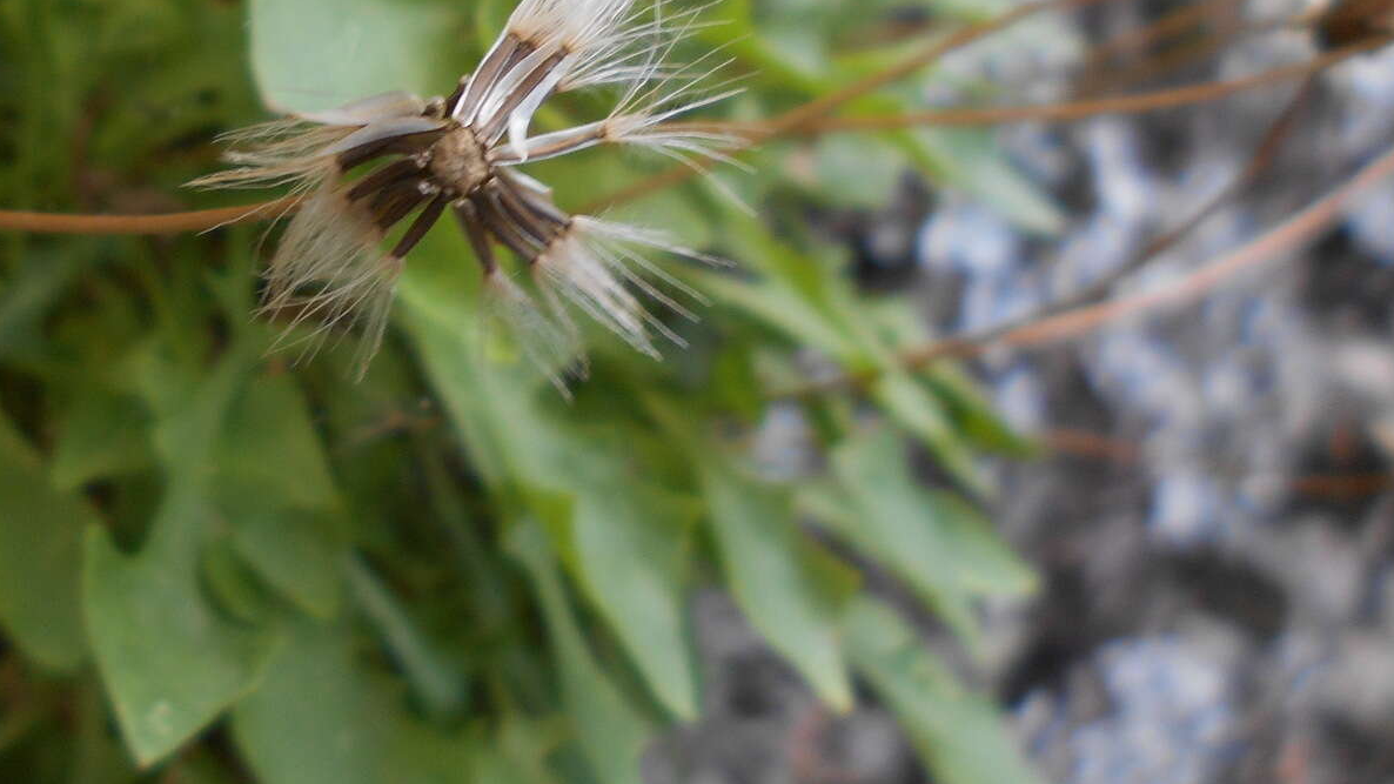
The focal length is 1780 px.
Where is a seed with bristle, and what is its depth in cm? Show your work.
Location: (490, 175)
Edge pixels: (265, 286), (708, 65)
Apparent size = sqrt((708 - 265)**2 + (286 - 65)**2) = 495 px
Physical size ~ 1.8 cm
Depth = focal length * physical size / apparent size = 1780 * 1.8 / 495 = 6.5 cm
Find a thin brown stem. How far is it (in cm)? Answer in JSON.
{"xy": [1155, 96], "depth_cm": 8.5}
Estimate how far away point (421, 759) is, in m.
0.101
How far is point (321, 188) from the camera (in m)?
0.064
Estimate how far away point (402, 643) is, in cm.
10.4
